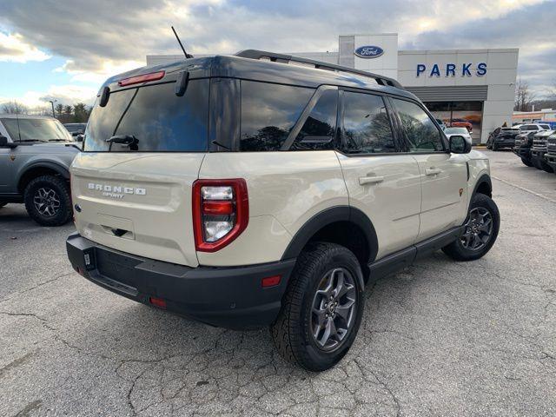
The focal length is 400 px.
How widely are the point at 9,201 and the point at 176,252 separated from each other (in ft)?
21.2

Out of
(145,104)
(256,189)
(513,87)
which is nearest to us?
(256,189)

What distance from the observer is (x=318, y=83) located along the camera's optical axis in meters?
2.69

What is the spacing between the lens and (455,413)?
2.25 metres

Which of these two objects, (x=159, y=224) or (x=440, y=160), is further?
(x=440, y=160)

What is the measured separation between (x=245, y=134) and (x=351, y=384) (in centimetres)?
169

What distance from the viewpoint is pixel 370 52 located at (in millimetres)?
26875

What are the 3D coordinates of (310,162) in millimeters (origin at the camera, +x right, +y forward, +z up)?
(201, 2457, 282)

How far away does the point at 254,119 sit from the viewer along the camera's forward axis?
2283 mm

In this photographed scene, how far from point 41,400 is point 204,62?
2.24 m

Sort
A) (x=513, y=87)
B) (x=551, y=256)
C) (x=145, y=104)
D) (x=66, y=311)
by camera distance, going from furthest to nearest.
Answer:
(x=513, y=87), (x=551, y=256), (x=66, y=311), (x=145, y=104)

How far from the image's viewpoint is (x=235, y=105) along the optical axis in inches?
86.9

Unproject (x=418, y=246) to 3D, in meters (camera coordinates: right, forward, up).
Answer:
(1.24, 3.52, -0.33)

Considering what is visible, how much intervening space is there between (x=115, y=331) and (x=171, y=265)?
52.8 inches

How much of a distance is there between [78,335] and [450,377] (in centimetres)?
276

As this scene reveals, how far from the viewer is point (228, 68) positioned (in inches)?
87.5

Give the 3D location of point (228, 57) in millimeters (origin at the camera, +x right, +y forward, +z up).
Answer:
(-283, 2256, 855)

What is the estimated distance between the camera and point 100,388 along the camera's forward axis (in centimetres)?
249

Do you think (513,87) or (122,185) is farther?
(513,87)

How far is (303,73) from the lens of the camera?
263 cm

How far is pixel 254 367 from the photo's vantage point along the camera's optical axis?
2711 millimetres

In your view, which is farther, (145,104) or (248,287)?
(145,104)

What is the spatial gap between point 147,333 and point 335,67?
2596 millimetres
